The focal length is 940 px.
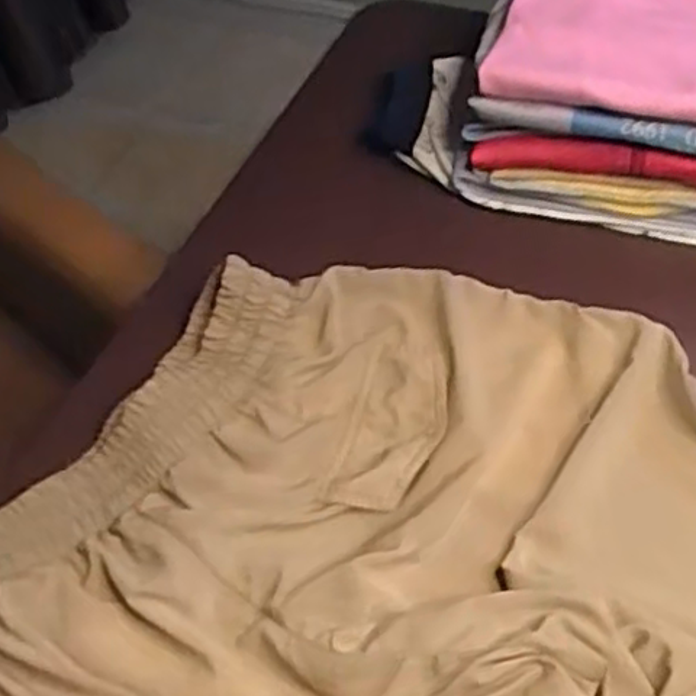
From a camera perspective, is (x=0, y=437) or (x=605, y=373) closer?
(x=605, y=373)

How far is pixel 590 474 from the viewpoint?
55.6 cm

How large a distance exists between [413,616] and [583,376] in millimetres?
185

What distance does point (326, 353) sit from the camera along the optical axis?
63.1cm

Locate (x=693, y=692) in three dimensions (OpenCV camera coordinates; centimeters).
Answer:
(17.3, 17.2, 47.3)

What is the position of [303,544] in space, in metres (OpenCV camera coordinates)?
(-0.024, 0.111, 0.557)

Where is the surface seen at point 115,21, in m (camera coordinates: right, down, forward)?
(-0.495, -0.699, 2.017)

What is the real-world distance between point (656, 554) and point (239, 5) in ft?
6.060

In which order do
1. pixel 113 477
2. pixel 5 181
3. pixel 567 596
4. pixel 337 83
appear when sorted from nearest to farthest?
pixel 567 596 < pixel 113 477 < pixel 337 83 < pixel 5 181

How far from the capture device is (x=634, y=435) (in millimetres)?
565

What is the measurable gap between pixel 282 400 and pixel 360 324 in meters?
0.078

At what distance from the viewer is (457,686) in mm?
480

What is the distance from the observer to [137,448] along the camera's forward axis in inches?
23.33

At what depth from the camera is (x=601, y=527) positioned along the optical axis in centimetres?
53.9

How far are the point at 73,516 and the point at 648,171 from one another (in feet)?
1.434

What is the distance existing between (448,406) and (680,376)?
14.7 centimetres

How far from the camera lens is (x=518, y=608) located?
1.636ft

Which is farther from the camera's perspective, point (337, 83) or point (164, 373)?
point (337, 83)

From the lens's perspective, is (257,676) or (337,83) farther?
(337,83)

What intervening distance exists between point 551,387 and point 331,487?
0.492 feet

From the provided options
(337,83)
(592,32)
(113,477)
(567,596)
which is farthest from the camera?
(337,83)

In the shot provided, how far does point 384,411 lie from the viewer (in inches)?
23.85

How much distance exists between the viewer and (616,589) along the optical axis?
517mm
